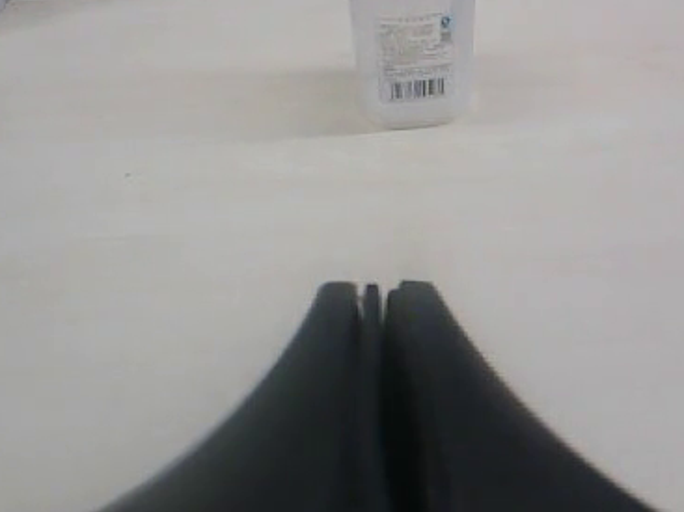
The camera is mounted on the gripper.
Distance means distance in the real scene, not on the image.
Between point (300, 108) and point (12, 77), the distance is 19.0 centimetres.
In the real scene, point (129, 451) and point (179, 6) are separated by 38.1 centimetres, point to point.
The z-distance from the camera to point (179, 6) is 63.6 centimetres.
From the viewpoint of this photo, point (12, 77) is 57.2 centimetres away.
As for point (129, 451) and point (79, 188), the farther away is point (79, 188).
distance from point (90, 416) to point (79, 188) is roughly 15.2 centimetres
